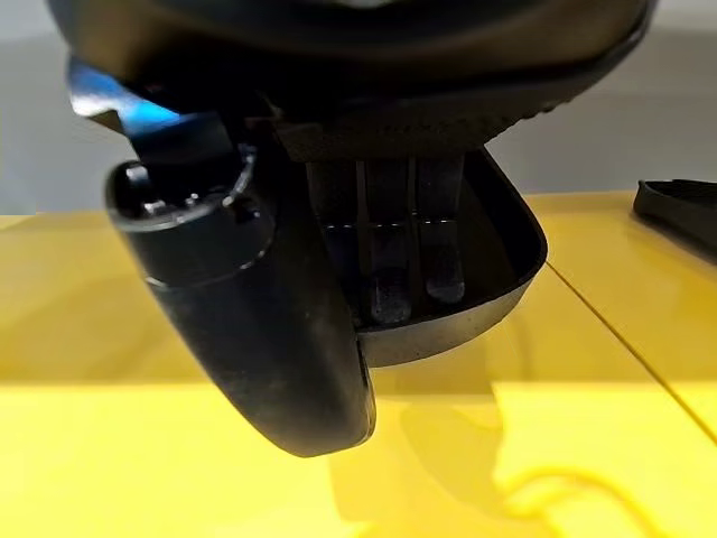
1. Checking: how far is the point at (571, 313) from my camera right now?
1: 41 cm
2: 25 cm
2
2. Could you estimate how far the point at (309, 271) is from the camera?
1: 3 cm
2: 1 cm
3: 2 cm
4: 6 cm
4
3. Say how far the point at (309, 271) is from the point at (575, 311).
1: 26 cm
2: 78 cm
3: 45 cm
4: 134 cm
1
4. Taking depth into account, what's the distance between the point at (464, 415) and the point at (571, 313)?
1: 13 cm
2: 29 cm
1
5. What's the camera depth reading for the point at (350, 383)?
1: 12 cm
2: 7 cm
2
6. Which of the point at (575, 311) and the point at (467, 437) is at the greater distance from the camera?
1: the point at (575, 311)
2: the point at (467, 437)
1
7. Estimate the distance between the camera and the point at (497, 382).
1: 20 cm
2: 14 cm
1
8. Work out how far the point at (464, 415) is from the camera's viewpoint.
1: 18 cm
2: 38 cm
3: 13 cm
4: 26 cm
1
